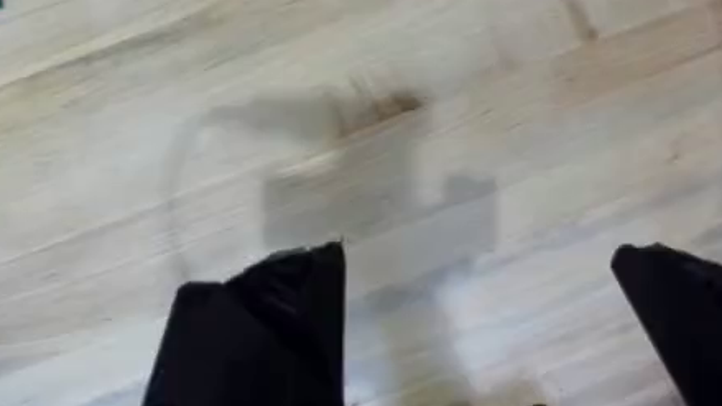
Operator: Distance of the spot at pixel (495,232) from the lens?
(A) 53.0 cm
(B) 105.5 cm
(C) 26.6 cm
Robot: (A)
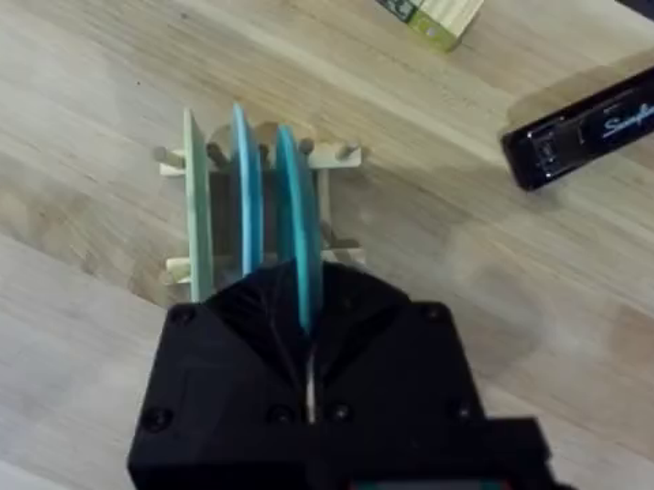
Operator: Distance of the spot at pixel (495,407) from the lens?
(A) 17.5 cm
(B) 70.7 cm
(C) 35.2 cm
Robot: (C)
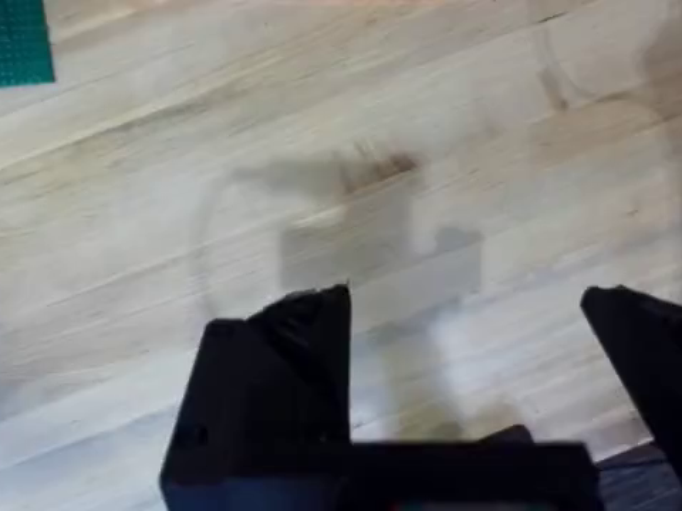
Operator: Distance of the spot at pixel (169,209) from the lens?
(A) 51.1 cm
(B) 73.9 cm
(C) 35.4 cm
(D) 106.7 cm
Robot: (A)
